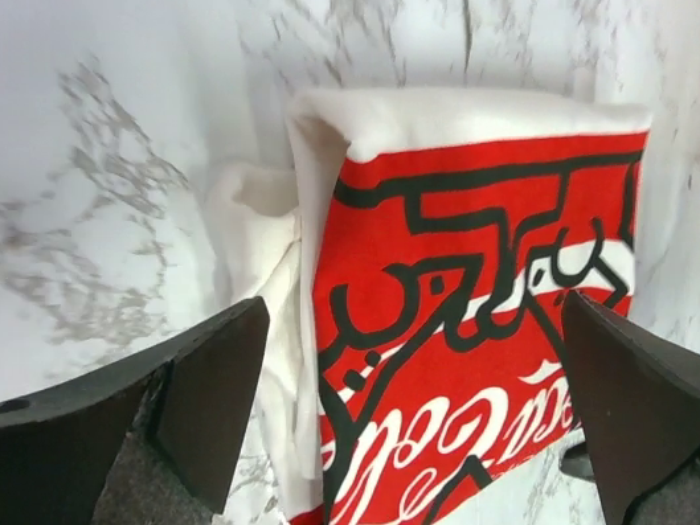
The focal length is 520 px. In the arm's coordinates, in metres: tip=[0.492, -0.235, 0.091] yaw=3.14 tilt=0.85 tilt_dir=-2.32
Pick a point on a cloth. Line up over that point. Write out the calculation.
Cloth: at (455, 208)
Where the gripper would land: (338, 269)
Gap right in the image ~ 0.048 m
Gap up in the image ~ 0.016 m
Image right, in the arm's axes = (cos(yaw), sin(yaw)) = (cos(3.14), sin(3.14)) = (-1.000, 0.002)
Image up, in the arm's axes = (-sin(yaw), cos(yaw)) = (-0.002, -1.000)
Move = gap right * image right + gap up * image up = 0.048 * (-1.000, 0.002) + 0.016 * (-0.002, -1.000) = (-0.048, -0.016) m
New position = tip + move = (0.492, -0.235) + (-0.048, -0.016) = (0.444, -0.251) m
Length of the move = sqrt((-0.048)**2 + (-0.016)**2) = 0.051 m
Lined up to begin with (within 0.02 m)? 0.051 >= 0.02, so no
